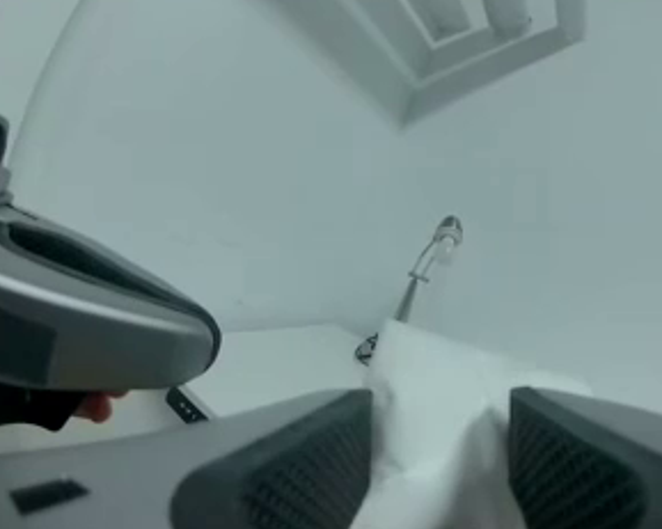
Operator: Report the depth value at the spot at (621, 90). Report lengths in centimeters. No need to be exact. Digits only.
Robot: 65
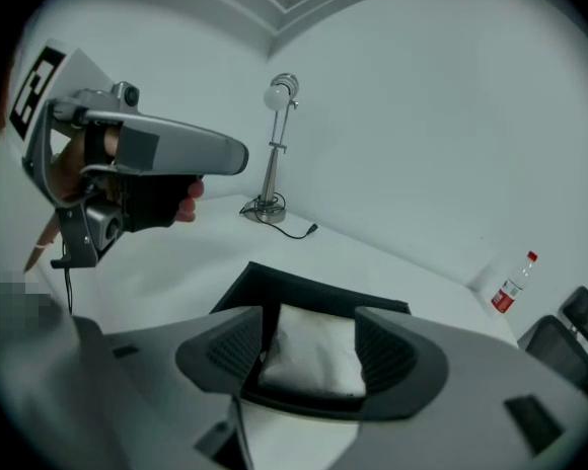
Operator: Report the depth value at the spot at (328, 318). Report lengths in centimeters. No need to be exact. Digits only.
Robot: 16
